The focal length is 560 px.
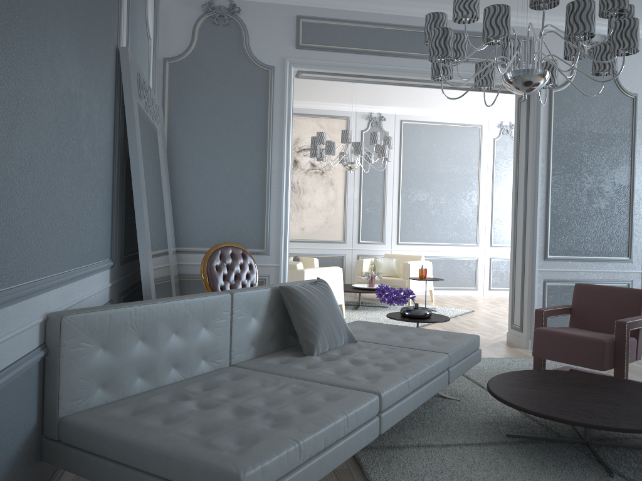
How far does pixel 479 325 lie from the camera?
5.69m

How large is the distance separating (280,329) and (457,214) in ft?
20.2

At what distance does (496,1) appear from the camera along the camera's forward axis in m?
4.29

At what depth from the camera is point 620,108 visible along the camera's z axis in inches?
186

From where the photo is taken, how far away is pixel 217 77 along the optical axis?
164 inches

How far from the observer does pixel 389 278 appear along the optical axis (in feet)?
23.5

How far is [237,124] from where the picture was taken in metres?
4.20

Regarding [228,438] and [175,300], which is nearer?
[228,438]

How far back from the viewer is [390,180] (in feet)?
26.8

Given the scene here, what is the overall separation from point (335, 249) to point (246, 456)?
6.65m

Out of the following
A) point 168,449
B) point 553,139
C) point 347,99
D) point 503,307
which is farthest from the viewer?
point 347,99

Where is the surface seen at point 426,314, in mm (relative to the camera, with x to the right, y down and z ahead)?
(679, 536, 3573)

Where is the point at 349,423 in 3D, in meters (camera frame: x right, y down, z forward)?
(0.09, 0.62, 1.78)

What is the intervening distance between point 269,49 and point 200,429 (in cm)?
328

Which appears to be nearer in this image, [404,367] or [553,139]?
[404,367]

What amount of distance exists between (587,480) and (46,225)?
2.16 meters

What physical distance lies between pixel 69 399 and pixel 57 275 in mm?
391

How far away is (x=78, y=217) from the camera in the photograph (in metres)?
2.05

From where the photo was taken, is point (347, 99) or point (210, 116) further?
point (347, 99)

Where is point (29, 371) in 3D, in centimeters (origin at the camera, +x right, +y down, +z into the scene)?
(-83, 40, 158)

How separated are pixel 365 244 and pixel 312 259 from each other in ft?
3.65

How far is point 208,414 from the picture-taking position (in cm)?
171

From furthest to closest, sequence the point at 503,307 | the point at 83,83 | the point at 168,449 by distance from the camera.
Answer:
the point at 503,307, the point at 83,83, the point at 168,449
